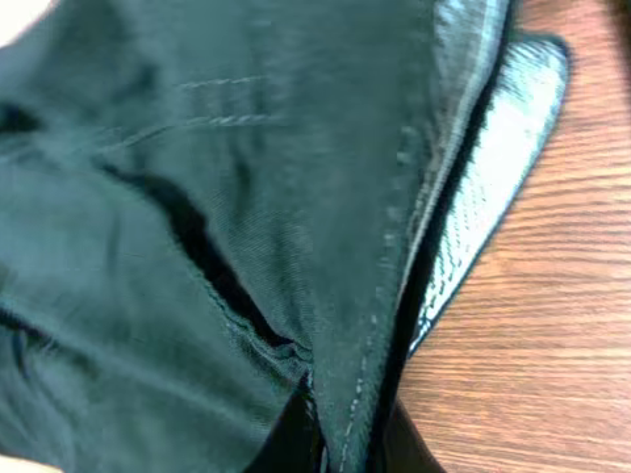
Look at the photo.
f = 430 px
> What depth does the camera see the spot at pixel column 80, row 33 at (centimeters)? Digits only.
22.2
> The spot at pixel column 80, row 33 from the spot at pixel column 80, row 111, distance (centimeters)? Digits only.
3.9
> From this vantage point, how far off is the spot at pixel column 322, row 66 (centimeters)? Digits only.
16.6
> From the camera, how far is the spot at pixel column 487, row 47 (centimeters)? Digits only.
13.1
